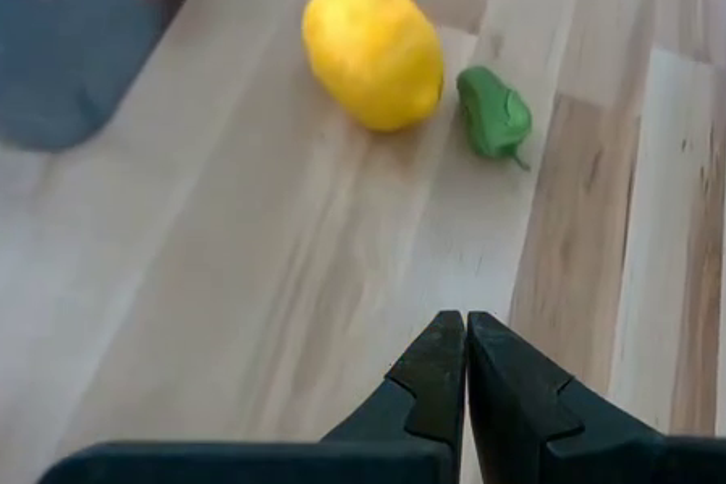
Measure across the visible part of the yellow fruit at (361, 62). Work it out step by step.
Actual size ~ 4.6 cm
Endpoints: (328, 91), (421, 13)
Apparent size = sqrt((421 - 328)**2 + (91 - 13)**2) = 121 px
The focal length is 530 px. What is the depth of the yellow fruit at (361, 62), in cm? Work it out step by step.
Distance = focal length * actual size / apparent size = 530 * 4.6 / 121 = 20.1 cm
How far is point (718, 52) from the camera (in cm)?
27.6
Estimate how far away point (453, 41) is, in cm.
25.4
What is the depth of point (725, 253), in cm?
23.0
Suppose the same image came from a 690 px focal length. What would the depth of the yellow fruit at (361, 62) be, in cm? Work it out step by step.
Distance = focal length * actual size / apparent size = 690 * 4.6 / 121 = 26.2 cm
